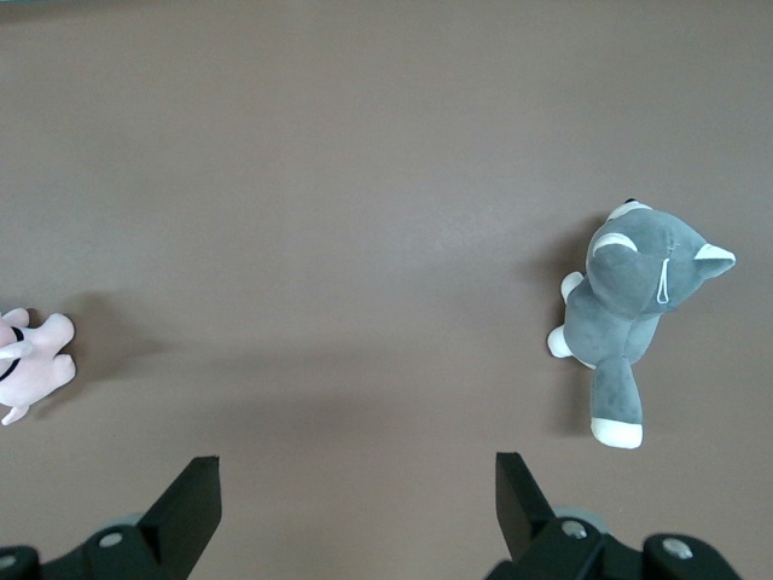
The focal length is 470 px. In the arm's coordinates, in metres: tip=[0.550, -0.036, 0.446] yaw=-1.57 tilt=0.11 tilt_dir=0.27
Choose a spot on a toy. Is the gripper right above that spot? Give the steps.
Toy: at (647, 260)
Where the gripper would land: (388, 333)
Error right in the image ≈ 0.262 m
Error up in the image ≈ 0.083 m
Image right, in the arm's axes = (cos(yaw), sin(yaw)) = (cos(-1.57), sin(-1.57)) = (0.001, -1.000)
Image up, in the arm's axes = (-sin(yaw), cos(yaw)) = (1.000, 0.001)
Move = error right * image right + error up * image up = 0.262 * (0.001, -1.000) + 0.083 * (1.000, 0.001) = (0.083, -0.262) m
Target = tip + move = (0.550, -0.036) + (0.083, -0.262) = (0.633, -0.298) m
Length of the move = sqrt(0.083^2 + (-0.262)^2) = 0.275 m
Lined up (within 0.02 m)? 0.275 >= 0.02, so no
